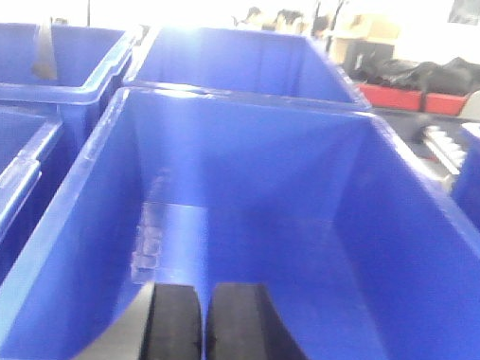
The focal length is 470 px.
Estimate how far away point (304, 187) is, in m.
0.666
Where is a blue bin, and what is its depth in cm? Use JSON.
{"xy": [202, 61], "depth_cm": 102.1}
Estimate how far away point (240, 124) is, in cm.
62.8
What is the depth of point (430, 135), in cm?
108.8
